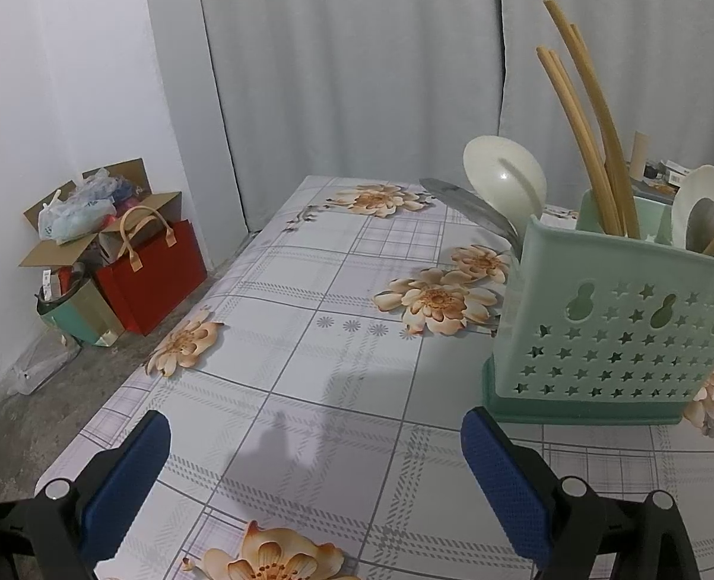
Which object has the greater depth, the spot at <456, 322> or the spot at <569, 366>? The spot at <456, 322>, by depth.
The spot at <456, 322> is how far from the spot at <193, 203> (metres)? It comes to 1.08 meters.
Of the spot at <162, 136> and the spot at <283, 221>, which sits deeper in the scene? The spot at <162, 136> is more distant.
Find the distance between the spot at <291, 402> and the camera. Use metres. Estimated at 0.25 meters.
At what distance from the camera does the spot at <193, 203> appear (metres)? Maybe 1.12 meters.
